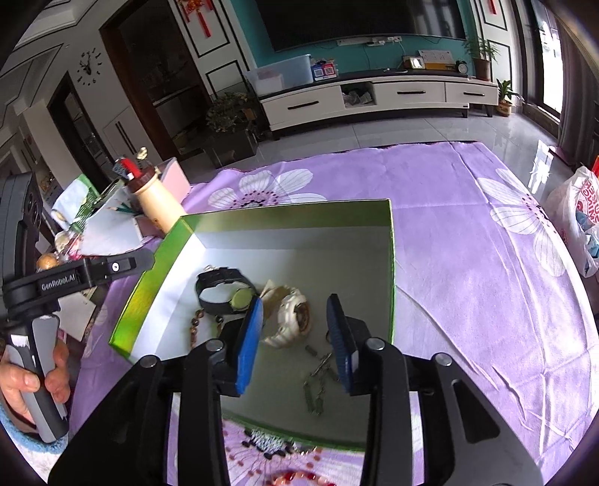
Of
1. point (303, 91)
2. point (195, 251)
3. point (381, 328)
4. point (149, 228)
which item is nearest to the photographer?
point (381, 328)

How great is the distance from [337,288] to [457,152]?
367mm

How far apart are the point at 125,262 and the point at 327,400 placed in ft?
0.66

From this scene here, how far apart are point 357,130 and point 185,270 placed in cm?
160.8

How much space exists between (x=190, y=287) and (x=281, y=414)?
0.706ft

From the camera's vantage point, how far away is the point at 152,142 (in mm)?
2053

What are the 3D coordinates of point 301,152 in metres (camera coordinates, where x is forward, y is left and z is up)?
(1.495, -0.039, 0.621)

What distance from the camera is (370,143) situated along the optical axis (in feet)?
4.42

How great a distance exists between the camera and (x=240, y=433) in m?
0.16

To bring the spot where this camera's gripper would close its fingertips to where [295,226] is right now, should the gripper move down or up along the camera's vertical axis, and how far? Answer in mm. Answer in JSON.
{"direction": "up", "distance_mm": 55}

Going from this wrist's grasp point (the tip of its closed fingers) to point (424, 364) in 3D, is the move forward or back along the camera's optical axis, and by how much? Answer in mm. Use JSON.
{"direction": "back", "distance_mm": 62}

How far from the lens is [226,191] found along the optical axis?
463mm

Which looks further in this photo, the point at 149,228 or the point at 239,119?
the point at 239,119

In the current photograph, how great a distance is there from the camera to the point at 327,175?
396 mm

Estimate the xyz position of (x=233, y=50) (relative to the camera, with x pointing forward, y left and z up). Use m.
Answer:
(1.371, 0.522, 1.610)

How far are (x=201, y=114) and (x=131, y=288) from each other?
3.72 m

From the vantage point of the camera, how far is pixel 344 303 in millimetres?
225

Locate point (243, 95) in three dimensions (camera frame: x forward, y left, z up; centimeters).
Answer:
(157.1, 43.0, 120.2)

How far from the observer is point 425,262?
227 mm

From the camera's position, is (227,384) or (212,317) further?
(212,317)

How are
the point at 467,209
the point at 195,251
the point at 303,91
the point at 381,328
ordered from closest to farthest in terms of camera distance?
the point at 381,328 < the point at 467,209 < the point at 195,251 < the point at 303,91

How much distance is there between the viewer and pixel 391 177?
1.128 ft

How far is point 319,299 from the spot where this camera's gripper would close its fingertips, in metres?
0.11

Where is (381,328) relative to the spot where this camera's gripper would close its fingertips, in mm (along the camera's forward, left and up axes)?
(65, -78, -43)

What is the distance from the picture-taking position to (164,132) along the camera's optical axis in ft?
7.18

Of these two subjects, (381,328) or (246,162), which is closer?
(381,328)

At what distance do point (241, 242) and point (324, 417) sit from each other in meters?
0.24
